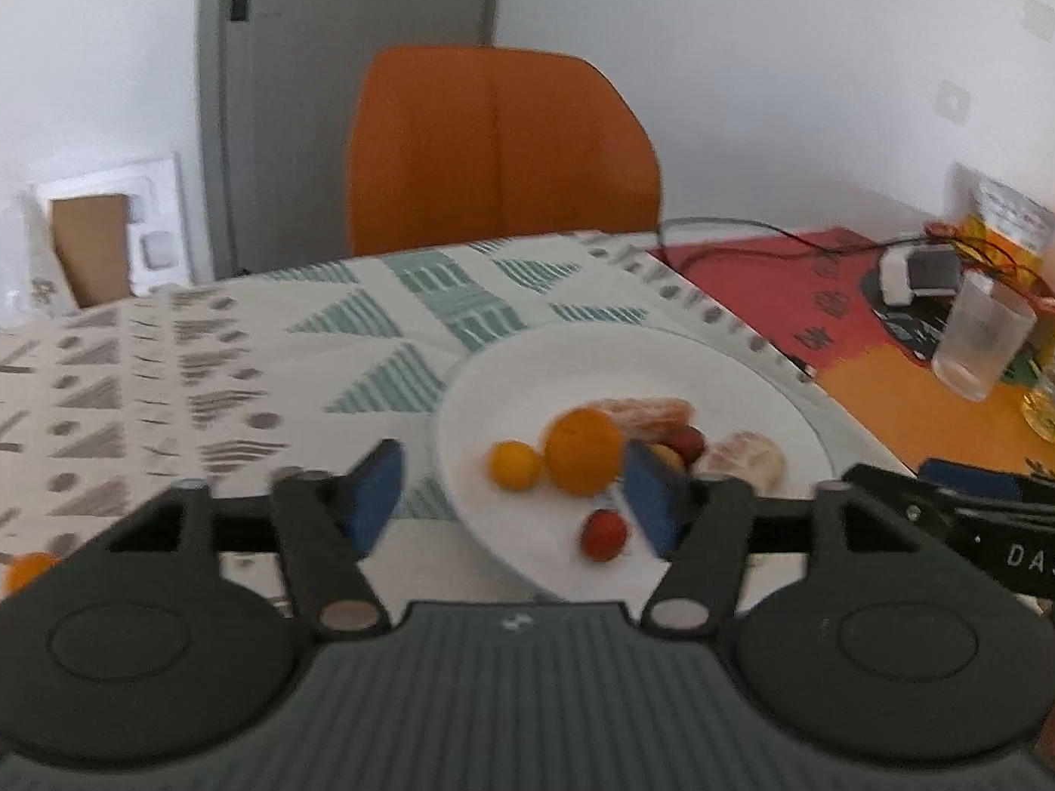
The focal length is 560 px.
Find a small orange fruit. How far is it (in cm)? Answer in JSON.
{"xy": [586, 441], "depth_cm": 26.3}
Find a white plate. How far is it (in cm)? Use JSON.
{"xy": [519, 384], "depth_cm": 31.1}
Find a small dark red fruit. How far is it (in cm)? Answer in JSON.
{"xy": [603, 537], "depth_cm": 22.8}
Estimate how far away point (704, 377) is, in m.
0.331
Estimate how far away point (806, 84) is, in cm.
79.7
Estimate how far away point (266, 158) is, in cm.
144.3
